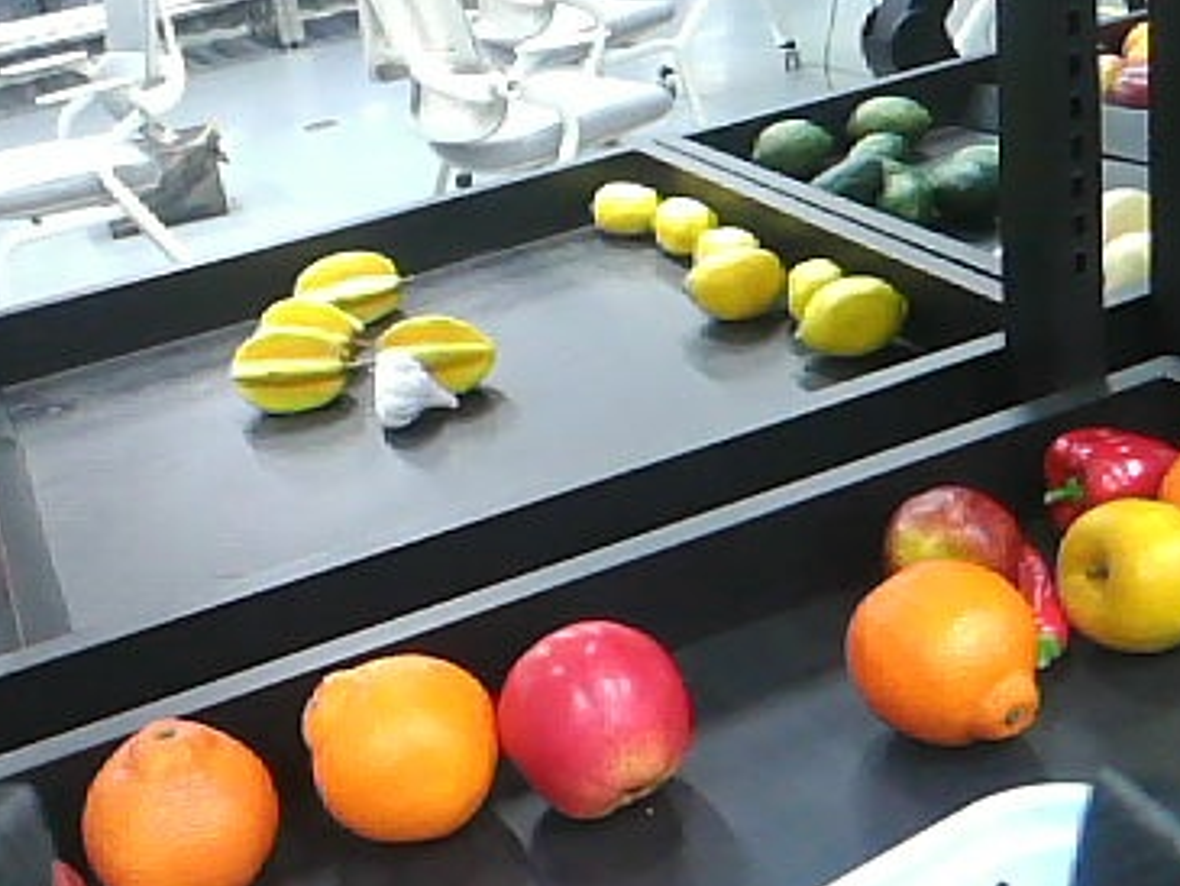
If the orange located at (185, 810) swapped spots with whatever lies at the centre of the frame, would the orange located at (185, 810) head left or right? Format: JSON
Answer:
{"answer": "right"}
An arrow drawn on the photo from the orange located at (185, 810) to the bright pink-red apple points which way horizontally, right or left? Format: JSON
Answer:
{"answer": "right"}
